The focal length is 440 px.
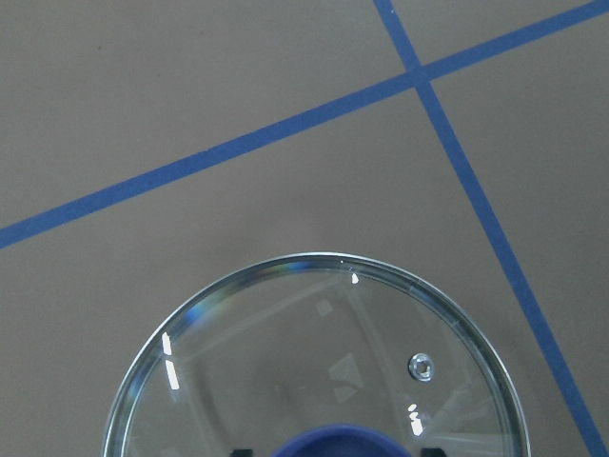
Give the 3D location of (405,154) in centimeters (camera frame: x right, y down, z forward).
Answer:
(5.9, -4.4, 25.9)

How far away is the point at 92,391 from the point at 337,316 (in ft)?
0.439

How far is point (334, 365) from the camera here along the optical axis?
22.9 cm

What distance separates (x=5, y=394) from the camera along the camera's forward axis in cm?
22.7

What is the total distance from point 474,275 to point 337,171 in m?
0.099

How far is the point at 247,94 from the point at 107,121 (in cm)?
8.0

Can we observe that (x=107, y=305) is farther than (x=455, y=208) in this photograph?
No

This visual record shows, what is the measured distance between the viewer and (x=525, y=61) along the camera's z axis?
0.892ft

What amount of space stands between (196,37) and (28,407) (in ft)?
0.727

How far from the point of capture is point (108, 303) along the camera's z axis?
0.236 meters

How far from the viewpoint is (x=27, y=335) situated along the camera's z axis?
23.1 cm

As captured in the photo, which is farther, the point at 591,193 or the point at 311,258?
the point at 591,193

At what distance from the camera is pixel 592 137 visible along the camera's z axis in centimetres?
26.9

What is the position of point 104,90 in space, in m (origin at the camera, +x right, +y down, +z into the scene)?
(-0.113, -0.079, 0.250)

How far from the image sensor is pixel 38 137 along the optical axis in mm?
244

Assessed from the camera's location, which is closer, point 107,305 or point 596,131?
point 107,305

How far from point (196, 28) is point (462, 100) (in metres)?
0.164

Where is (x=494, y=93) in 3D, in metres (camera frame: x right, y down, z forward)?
(0.115, -0.083, 0.268)

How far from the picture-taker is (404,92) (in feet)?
0.865

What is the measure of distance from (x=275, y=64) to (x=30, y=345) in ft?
0.670

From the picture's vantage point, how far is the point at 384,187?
255mm

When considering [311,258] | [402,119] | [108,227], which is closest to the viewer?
[311,258]

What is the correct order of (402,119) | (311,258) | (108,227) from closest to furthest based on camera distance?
(311,258), (108,227), (402,119)
